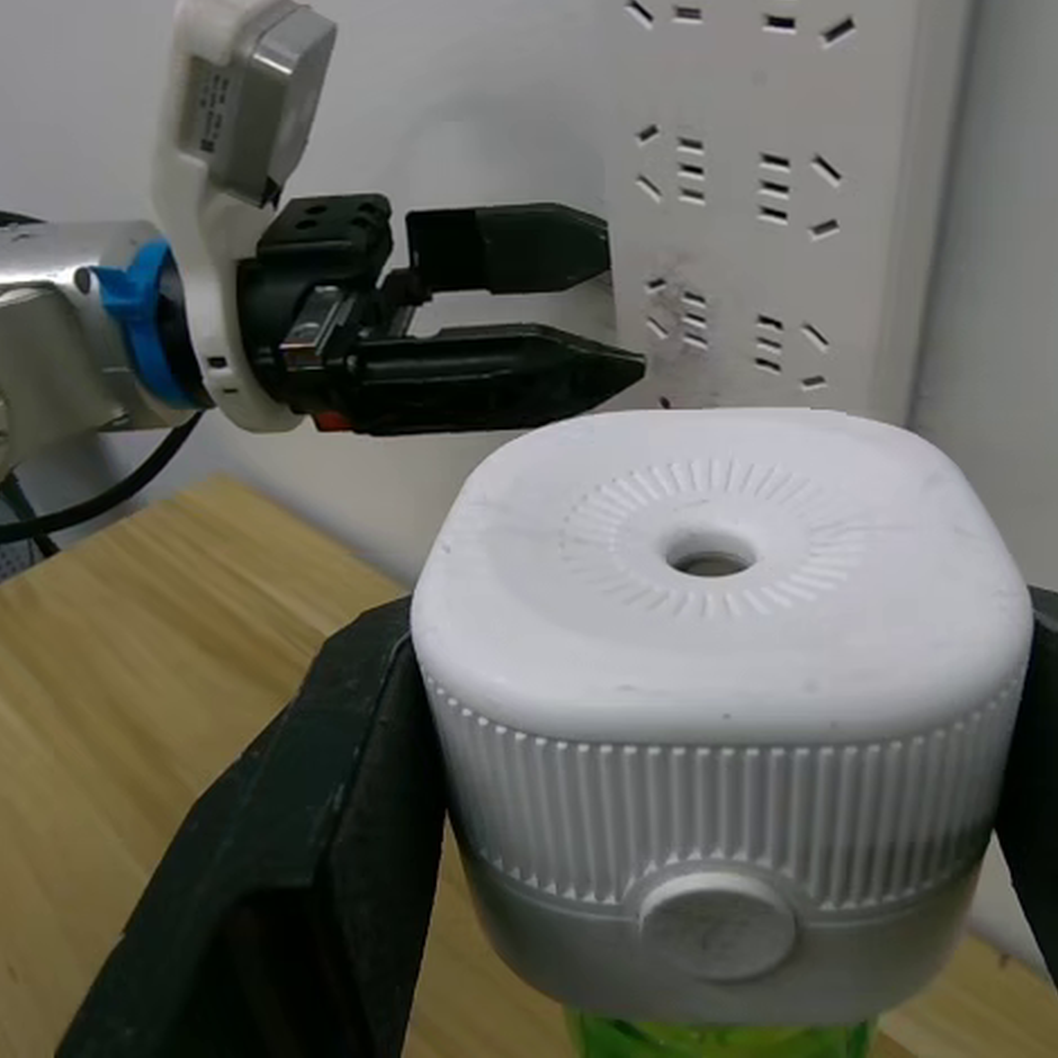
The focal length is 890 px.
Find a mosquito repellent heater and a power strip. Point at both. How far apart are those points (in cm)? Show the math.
Mosquito repellent heater: at (721, 710), depth ≈ 6.5 cm
Power strip: at (786, 181), depth ≈ 20.9 cm
Difference across the image ≈ 10.0 cm
Depth difference = 20.9 - 6.5 = 14.4 cm
Straight-line distance = √(difference across the image² + depth difference²) = √(10.0² + 14.4²) = 17.5 cm
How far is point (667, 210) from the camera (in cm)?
23.5
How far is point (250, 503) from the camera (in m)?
0.600
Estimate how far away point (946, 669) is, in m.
0.068
